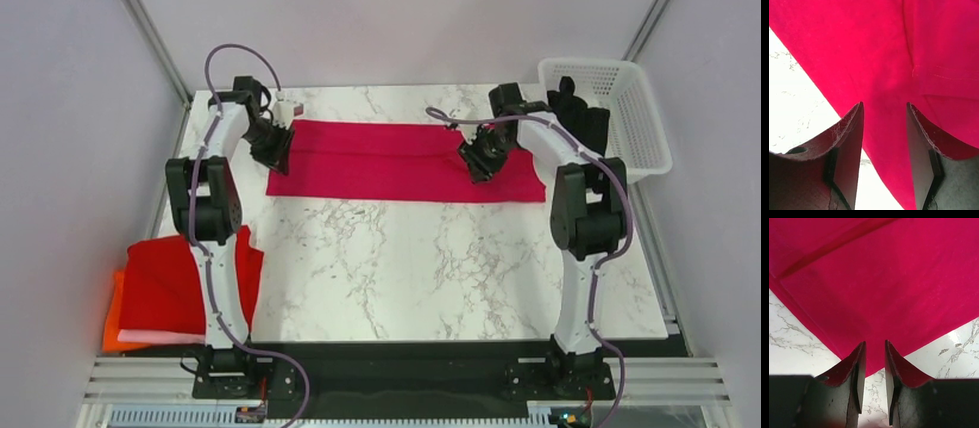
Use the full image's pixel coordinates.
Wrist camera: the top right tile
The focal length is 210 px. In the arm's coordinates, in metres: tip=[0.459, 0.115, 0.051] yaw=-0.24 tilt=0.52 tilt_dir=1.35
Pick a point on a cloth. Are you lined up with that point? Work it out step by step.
Cloth: at (850, 21)
Where the gripper would land: (885, 92)
Gap right in the image ≈ -0.025 m
Gap up in the image ≈ 0.058 m
Image right, in the arm's axes = (cos(yaw), sin(yaw)) = (cos(-0.24), sin(-0.24)) = (0.971, -0.238)
Image up, in the arm's axes = (-sin(yaw), cos(yaw)) = (0.238, 0.971)
Move = gap right × image right + gap up × image up = -0.025 × (0.971, -0.238) + 0.058 × (0.238, 0.971) = (-0.010, 0.062) m
Goal = tip + move = (0.459, 0.115) + (-0.010, 0.062) = (0.449, 0.177) m
Distance to move = √((-0.010)² + 0.062²) = 0.063 m
Lined up (within 0.02 m)? 0.063 ≥ 0.02, so no
